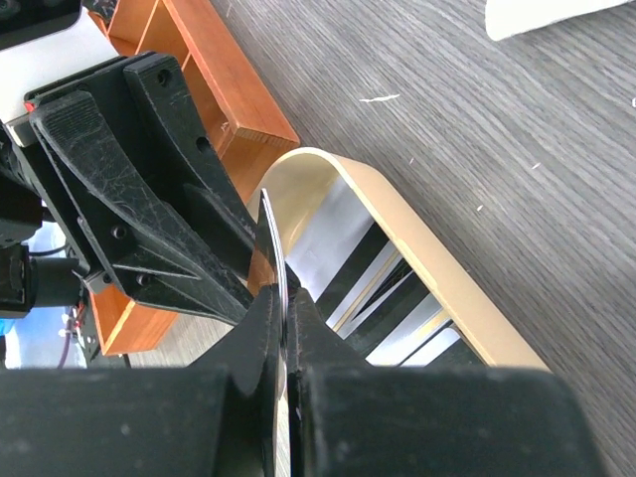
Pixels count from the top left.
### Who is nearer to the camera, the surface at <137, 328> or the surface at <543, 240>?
The surface at <543, 240>.

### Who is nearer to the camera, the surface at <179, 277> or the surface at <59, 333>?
The surface at <179, 277>.

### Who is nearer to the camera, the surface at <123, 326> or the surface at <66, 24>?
The surface at <66, 24>.

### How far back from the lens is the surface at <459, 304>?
15.6 centimetres.

